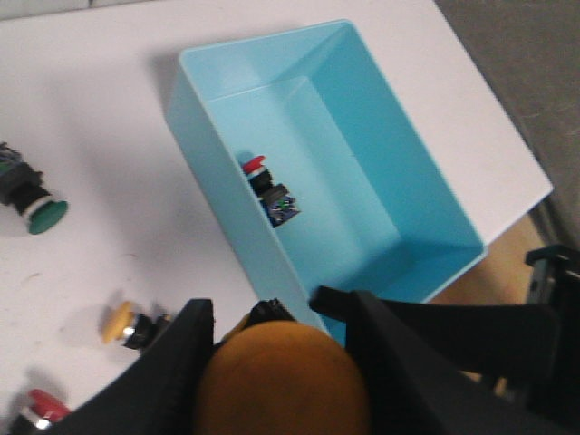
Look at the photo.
> Distance of the yellow cap at pixel 280,381 from the lens? Answer in inches. Just the number.
3.4
> Is a red button visible? Reply YES or NO.
YES
> The point at 246,304 is how far from the camera? Answer in inches. Just the number.
18.5
